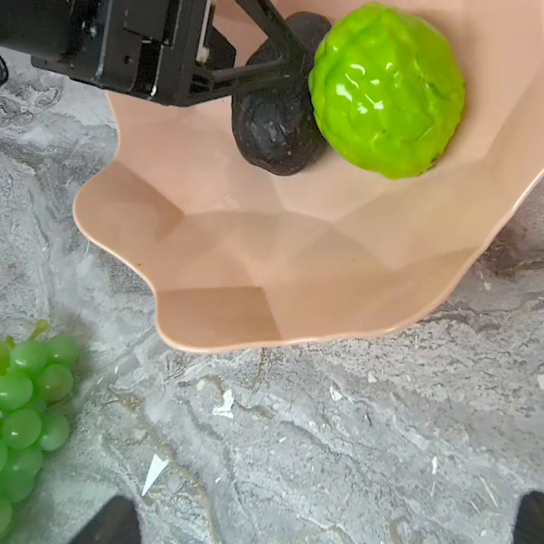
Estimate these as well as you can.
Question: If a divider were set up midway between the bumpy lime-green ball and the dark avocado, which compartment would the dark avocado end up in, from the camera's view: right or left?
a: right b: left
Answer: b: left

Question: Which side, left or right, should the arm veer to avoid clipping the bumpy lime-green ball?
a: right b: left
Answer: b: left

